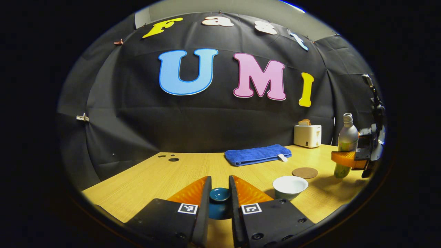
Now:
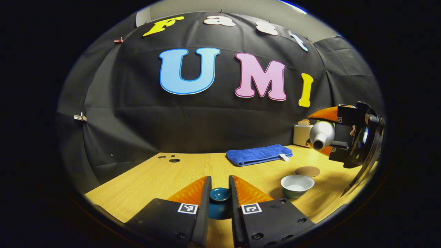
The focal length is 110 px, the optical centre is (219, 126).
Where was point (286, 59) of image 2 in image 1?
[285, 59]
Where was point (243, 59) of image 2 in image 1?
[241, 59]
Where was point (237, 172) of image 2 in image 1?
[235, 172]
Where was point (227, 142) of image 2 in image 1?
[227, 142]
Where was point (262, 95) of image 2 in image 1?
[260, 95]
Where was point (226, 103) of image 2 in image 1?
[224, 103]
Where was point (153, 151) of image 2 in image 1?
[154, 151]
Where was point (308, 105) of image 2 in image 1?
[308, 105]
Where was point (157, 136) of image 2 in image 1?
[158, 136]
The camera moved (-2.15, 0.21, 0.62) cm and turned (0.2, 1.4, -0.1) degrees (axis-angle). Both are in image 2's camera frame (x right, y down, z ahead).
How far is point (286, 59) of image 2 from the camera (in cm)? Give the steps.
Match in image 1: (285, 59)
Lens distortion: too large to triangulate
Estimated depth ≈ 54.5 cm
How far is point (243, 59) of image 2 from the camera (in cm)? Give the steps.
Match in image 1: (241, 59)
Lens distortion: too large to triangulate
Estimated depth ≈ 50.7 cm
